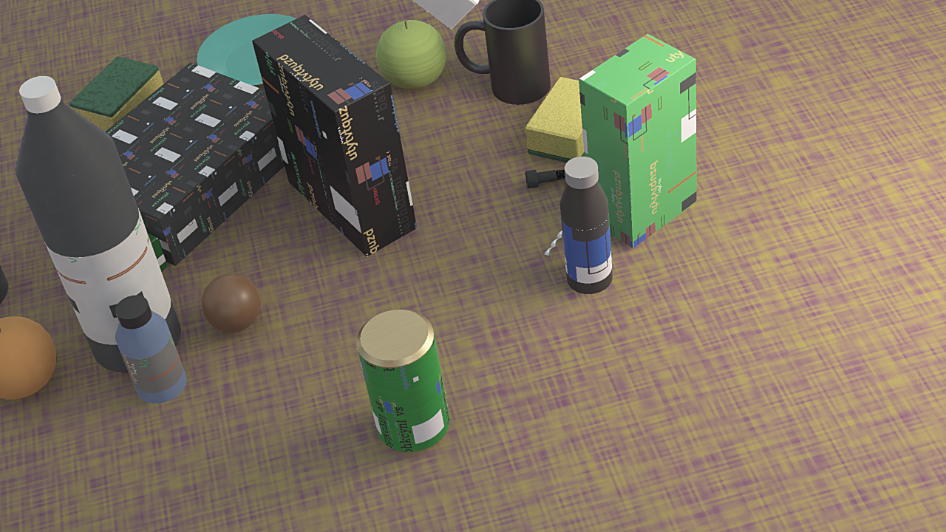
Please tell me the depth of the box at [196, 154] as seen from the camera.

The scene depth at the box at [196, 154] is 1.54 m.

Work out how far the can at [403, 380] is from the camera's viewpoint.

From where the picture was taken, the can at [403, 380] is about 1.24 m away.

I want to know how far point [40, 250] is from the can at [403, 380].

The straight-line distance between point [40, 250] and the can at [403, 380] is 0.52 m.

